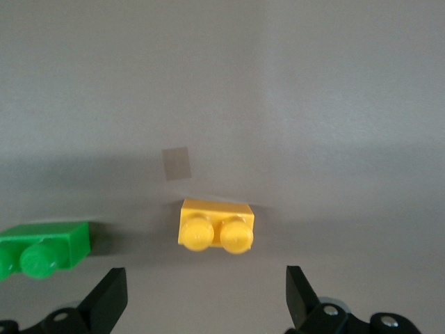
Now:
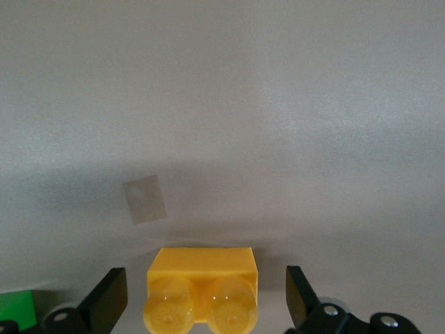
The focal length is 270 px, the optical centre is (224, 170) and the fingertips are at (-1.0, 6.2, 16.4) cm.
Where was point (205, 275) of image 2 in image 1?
[218, 215]
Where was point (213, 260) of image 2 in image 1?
[223, 208]
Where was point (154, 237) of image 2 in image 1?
[180, 191]
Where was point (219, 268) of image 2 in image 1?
[228, 211]
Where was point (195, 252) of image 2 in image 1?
[210, 203]
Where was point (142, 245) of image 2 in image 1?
[172, 197]
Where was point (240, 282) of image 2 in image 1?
[241, 220]
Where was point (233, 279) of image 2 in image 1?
[237, 218]
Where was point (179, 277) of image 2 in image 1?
[202, 215]
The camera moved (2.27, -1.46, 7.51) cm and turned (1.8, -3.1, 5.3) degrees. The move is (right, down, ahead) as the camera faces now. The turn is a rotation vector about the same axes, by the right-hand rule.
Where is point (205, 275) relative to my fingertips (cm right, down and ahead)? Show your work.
Match in image 1: (218, 215)
Lens distortion: small
Corrected for the turn = (218, 215) rotated by (-1.8, 3.1, -5.3) degrees = (237, 223)
Disparity in y = 223 - 275 = -52 px
Pixels from centre = 223 - 170 = 53 px
Depth = (focal length * move down - pixels from centre * move ahead) / disparity = (270 * (-1.46) - 53 * 7.51) / (-52) = (-394.2 - 398.03) / (-52) = -792.23 / (-52) = 15.2 cm
Right of the camera = (x - centre x) * depth / focal length = (205 - 224) * 15.2 / 270 = -1.1 cm
Down from the camera = (y - centre y) * depth / focal length = (275 - 170) * 15.2 / 270 = 5.9 cm
Offset = (right, down, depth) - fingertips = (-1.1, 5.9, 15.2) - (-1.0, 6.2, 16.4) = (-0.1, -0.3, -1.2) cm
Would closing now pinch that exact spot? yes
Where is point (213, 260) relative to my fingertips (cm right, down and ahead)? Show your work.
Match in image 1: (223, 208)
Lens distortion: small
Corrected for the turn = (223, 208) rotated by (-1.8, 3.1, -5.3) degrees = (242, 216)
Disparity in y = 216 - 260 = -44 px
Pixels from centre = 216 - 170 = 46 px
Depth = (focal length * move down - pixels from centre * move ahead) / disparity = (270 * (-1.46) - 46 * 7.51) / (-44) = (-394.2 - 345.46) / (-44) = -739.66 / (-44) = 16.8 cm
Right of the camera = (x - centre x) * depth / focal length = (213 - 224) * 16.8 / 270 = -0.7 cm
Down from the camera = (y - centre y) * depth / focal length = (260 - 170) * 16.8 / 270 = 5.6 cm
Offset = (right, down, depth) - fingertips = (-0.7, 5.6, 16.8) - (-1.0, 6.2, 16.4) = (0.3, -0.6, 0.4) cm
Would closing now pinch that exact spot? yes
